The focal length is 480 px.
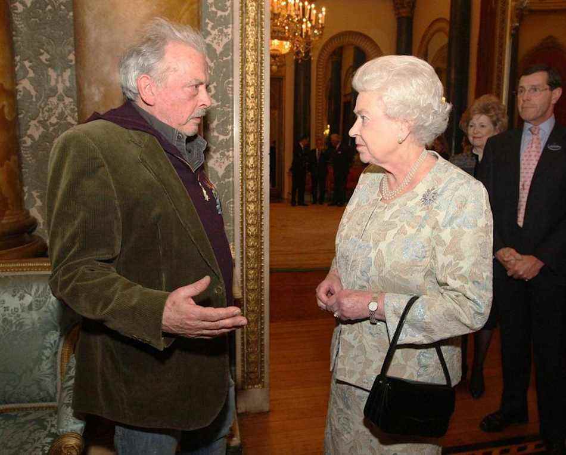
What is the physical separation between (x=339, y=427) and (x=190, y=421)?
0.52m

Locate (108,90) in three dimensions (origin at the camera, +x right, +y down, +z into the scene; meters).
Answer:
(-0.79, -0.62, 2.18)

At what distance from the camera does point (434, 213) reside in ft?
4.43

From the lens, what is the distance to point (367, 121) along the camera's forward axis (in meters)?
1.46

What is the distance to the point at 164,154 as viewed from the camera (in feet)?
4.31

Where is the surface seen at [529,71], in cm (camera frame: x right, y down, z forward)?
(130, -82, 254)

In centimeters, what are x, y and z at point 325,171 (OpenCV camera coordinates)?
(114, -150, 1289)

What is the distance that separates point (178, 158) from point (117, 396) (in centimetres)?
68

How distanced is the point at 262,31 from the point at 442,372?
1913mm

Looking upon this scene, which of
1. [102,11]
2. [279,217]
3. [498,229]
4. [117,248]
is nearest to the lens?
[117,248]

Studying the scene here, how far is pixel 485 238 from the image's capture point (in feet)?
4.27

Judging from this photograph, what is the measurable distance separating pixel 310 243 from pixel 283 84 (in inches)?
312

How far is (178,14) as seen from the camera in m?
2.20

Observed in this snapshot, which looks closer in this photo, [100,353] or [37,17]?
[100,353]

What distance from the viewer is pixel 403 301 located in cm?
135

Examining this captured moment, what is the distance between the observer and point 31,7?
2.43 m

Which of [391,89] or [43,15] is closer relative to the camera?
[391,89]

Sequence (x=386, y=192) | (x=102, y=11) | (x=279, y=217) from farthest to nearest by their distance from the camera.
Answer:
(x=279, y=217)
(x=102, y=11)
(x=386, y=192)

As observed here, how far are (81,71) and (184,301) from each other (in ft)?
4.99

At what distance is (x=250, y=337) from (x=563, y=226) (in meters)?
1.81

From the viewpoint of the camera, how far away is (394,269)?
1.41 meters

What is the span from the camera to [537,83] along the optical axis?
2.49 meters
